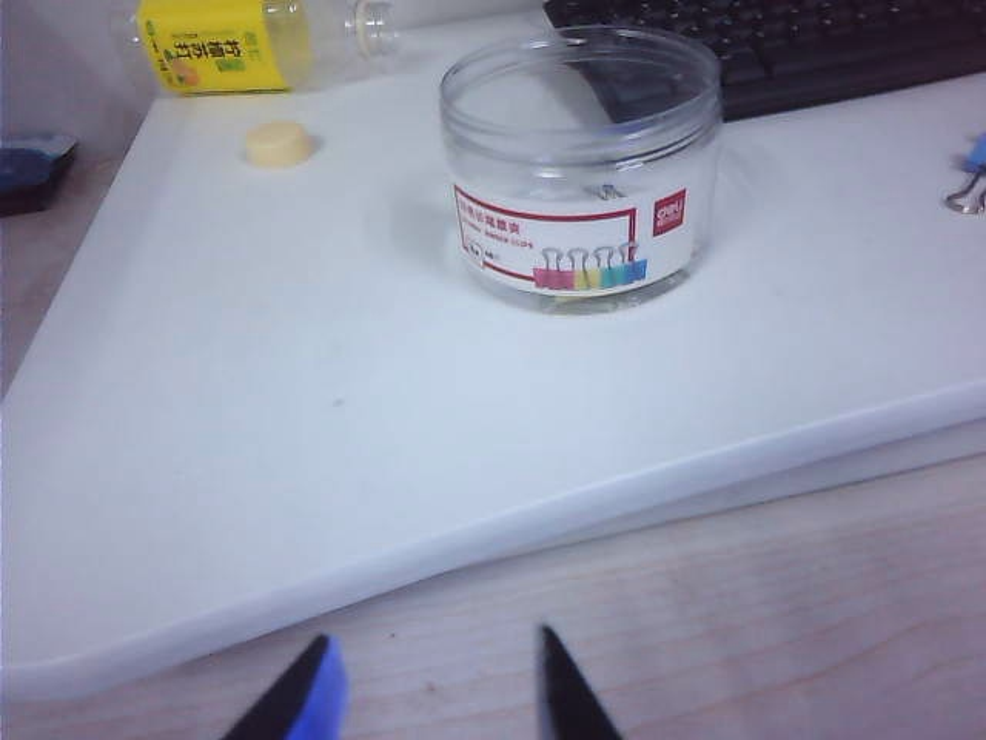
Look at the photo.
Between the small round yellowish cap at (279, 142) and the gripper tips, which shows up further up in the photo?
the small round yellowish cap at (279, 142)
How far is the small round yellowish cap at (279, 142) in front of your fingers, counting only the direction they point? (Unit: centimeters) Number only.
31.5
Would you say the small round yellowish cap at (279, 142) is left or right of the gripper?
left
